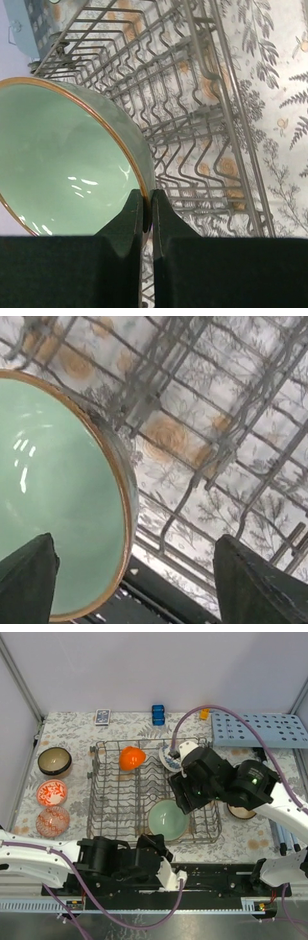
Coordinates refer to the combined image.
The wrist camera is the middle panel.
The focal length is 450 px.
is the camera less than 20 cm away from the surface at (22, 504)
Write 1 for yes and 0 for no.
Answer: 0
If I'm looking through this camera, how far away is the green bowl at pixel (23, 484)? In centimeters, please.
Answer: Somewhere near 24.1 cm.
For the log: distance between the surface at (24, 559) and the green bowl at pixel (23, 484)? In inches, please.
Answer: Somewhere around 5.2 in.
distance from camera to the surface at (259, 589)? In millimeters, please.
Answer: Close to 95 mm.
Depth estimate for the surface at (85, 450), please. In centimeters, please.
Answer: About 21.6 cm.
